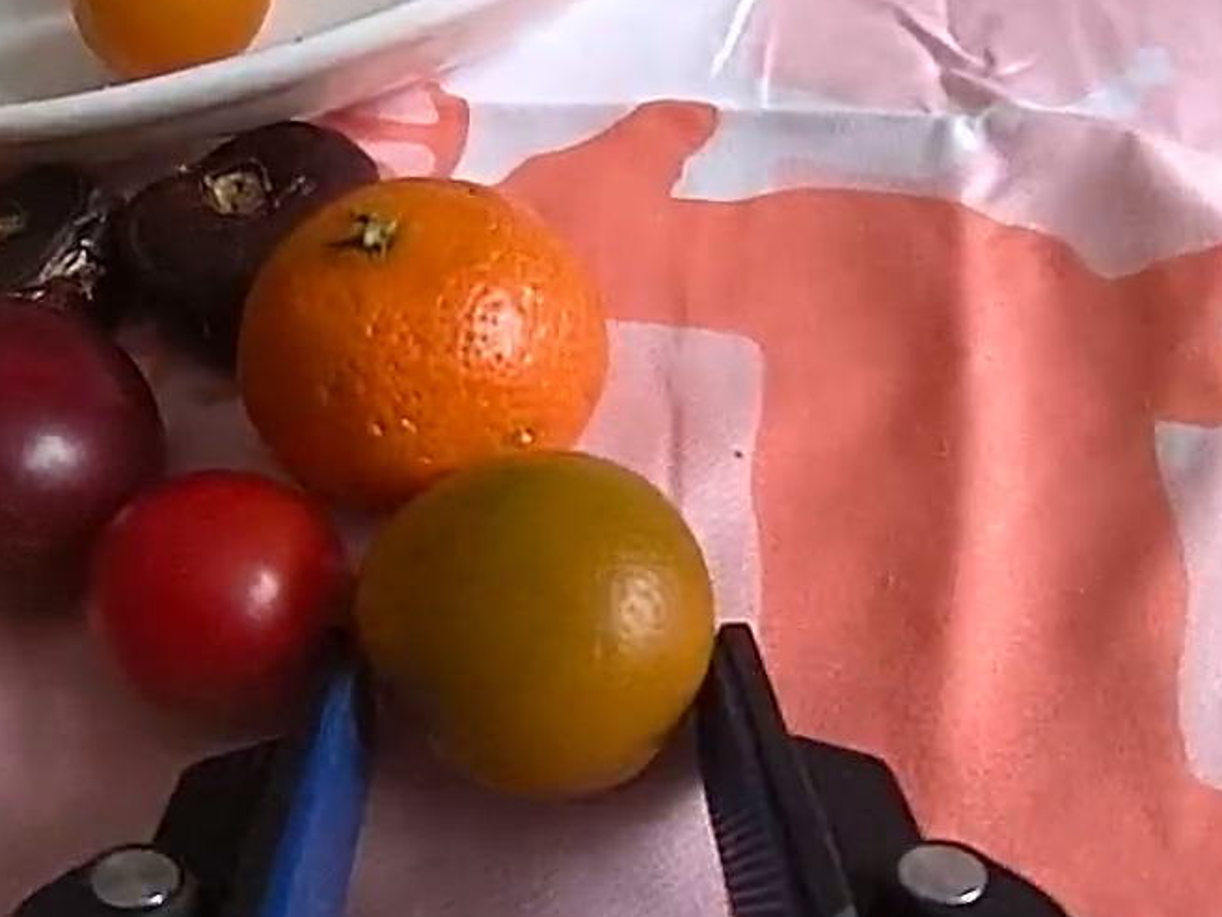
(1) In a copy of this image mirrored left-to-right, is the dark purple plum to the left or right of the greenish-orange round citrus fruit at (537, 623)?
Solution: Right
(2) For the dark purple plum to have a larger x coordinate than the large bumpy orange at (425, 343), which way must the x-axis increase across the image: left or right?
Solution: Left
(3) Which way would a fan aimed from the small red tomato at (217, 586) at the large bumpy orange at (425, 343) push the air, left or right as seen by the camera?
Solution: Right
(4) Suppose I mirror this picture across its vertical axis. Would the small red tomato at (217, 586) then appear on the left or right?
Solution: Right
